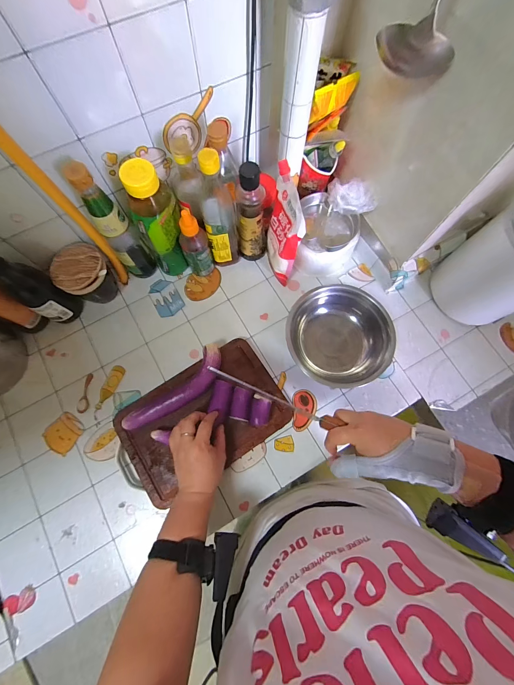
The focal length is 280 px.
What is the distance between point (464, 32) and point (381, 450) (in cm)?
50.4

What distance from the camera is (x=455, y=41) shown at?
1.108ft

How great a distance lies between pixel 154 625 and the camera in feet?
0.957

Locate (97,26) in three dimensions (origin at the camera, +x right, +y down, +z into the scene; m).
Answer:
(-0.186, -0.369, 0.328)

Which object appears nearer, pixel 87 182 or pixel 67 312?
pixel 87 182

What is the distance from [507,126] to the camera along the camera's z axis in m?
0.326

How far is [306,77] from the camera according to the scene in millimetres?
412

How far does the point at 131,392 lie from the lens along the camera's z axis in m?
0.568

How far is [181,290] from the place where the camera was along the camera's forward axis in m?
0.630

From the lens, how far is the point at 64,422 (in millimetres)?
550

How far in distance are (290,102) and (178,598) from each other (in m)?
0.696

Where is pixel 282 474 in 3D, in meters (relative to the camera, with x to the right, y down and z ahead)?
(0.049, 0.247, 0.527)

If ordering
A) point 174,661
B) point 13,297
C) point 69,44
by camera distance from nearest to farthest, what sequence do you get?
point 174,661
point 69,44
point 13,297

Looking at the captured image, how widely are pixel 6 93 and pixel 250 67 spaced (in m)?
0.337

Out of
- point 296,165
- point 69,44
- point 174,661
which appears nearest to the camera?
point 174,661

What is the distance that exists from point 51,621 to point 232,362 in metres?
0.519

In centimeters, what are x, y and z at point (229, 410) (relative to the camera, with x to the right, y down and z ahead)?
(-5.1, 12.4, 51.5)

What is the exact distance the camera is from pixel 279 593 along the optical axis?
0.285 meters

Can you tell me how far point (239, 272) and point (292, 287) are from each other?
0.409ft

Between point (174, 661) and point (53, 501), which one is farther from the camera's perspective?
point (53, 501)

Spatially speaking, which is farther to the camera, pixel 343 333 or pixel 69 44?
pixel 343 333

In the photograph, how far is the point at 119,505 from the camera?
0.512 m

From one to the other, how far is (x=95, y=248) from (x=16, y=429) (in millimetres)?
382
